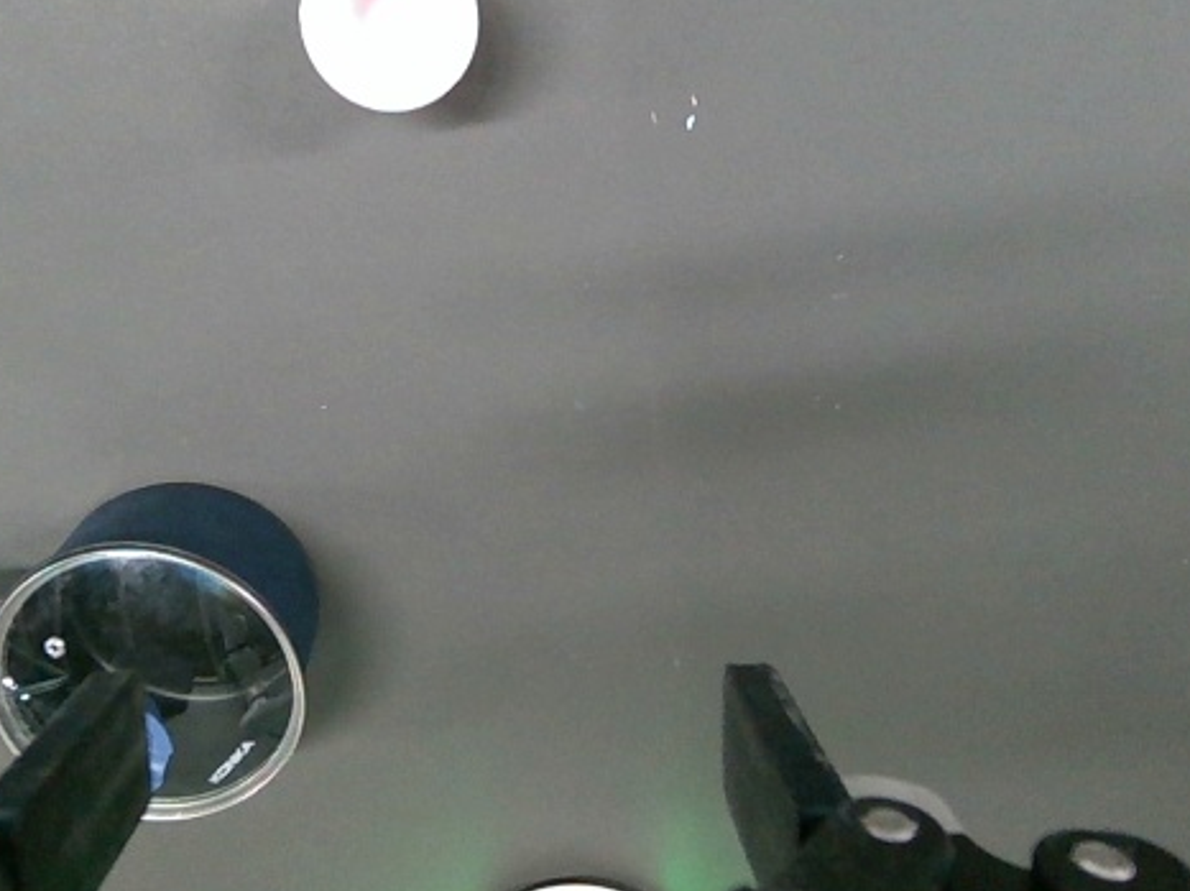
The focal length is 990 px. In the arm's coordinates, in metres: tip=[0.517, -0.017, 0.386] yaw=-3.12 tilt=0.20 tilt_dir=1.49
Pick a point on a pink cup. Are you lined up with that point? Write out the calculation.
Pink cup: pixel (389, 19)
Where the gripper would land: (495, 270)
Error right in the picture ~ -0.046 m
Error up in the picture ~ 0.129 m
Picture right, in the arm's axes = (cos(yaw), sin(yaw)) = (cos(-3.12), sin(-3.12)) = (-1.000, -0.022)
Picture up, in the arm's axes = (-sin(yaw), cos(yaw)) = (0.022, -1.000)
Move = error right * picture right + error up * picture up = -0.046 * (-1.000, -0.022) + 0.129 * (0.022, -1.000) = (0.049, -0.128) m
Goal = tip + move = (0.517, -0.017) + (0.049, -0.128) = (0.566, -0.145) m
Length of the move = sqrt(0.049**2 + (-0.128)**2) = 0.137 m
Lined up (within 0.02 m)? 0.137 >= 0.02, so no
